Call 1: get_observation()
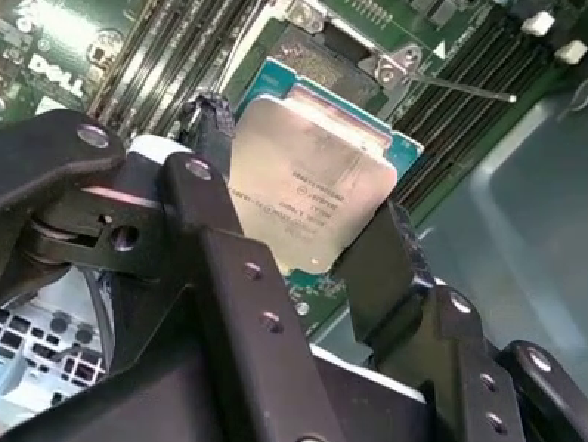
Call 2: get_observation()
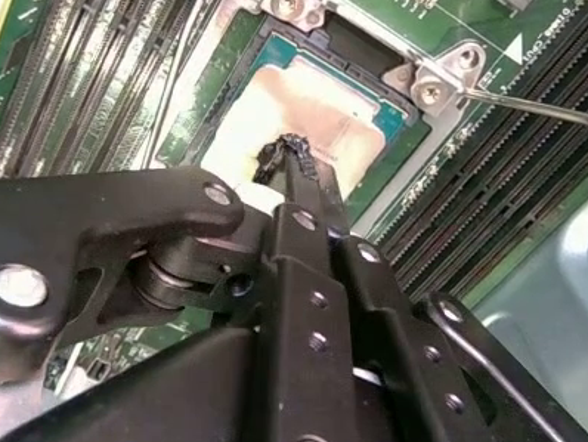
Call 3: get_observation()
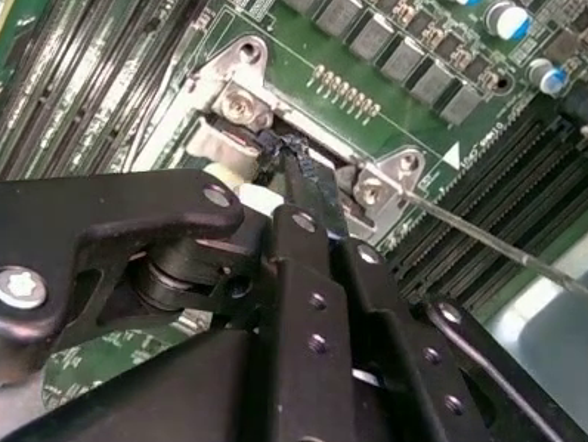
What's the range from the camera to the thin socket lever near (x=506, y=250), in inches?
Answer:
~5.2 inches.
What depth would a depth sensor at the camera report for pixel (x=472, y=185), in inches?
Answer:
~6.9 inches.
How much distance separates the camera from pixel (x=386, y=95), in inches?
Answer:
~6.4 inches.
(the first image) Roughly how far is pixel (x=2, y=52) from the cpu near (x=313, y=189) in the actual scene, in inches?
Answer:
~7.3 inches.
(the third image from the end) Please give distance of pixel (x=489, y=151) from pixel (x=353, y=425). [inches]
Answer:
~9.3 inches.
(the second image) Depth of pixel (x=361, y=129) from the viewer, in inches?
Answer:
~6.6 inches.
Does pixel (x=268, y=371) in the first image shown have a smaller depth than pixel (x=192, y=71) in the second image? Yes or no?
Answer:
Yes.
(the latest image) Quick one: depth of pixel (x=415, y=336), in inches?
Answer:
~4.1 inches.
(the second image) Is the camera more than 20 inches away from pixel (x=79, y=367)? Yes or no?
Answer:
No.
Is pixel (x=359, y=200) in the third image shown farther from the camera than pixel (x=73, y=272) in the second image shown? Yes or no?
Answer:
Yes.
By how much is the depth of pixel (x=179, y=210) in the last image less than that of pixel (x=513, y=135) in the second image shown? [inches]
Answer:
2.8 inches.
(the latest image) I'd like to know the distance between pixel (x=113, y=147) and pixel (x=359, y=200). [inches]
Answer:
~2.9 inches.
